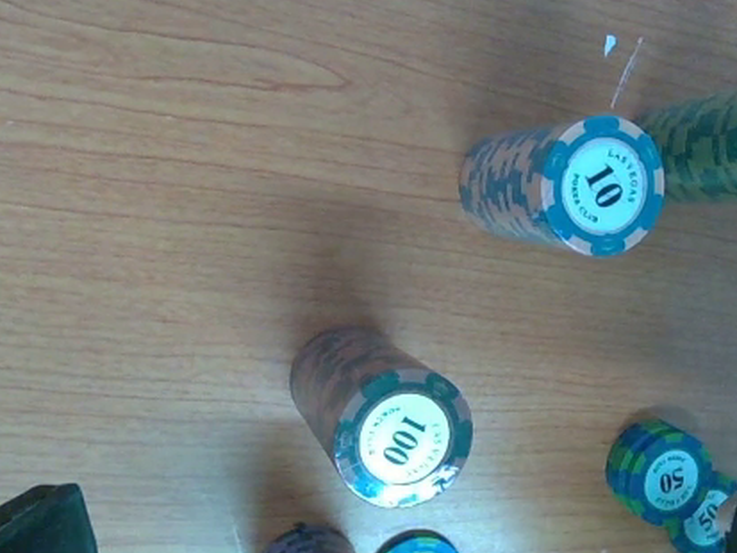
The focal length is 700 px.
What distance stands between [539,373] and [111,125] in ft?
0.587

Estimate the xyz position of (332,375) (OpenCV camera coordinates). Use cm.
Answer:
(-1.0, 2.9, 20.5)

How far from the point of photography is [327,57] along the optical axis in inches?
9.41

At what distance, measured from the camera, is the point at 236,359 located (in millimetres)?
244

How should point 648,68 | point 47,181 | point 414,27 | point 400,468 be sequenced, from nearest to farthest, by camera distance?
point 400,468, point 47,181, point 414,27, point 648,68

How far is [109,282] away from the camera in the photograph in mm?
231

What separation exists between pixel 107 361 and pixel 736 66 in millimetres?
266

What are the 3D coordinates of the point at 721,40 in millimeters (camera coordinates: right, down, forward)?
(143, -96, 274)

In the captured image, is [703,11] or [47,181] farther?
[703,11]

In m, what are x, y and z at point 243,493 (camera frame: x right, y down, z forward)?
(-0.044, 0.077, 0.250)

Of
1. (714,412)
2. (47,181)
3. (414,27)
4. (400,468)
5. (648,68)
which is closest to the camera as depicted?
(400,468)

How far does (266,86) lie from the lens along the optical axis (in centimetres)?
23.6

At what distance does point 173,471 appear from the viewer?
243 mm

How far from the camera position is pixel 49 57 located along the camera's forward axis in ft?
0.721

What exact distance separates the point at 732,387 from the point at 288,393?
0.634 feet

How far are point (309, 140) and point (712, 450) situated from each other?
8.60 inches

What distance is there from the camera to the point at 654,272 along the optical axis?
0.279m

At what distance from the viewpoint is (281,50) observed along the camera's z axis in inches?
9.27

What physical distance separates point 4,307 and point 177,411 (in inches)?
2.50

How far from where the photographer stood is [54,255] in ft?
0.744

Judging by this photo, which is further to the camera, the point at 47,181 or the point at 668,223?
the point at 668,223

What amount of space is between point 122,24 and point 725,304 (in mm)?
257

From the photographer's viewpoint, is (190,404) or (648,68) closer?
(190,404)
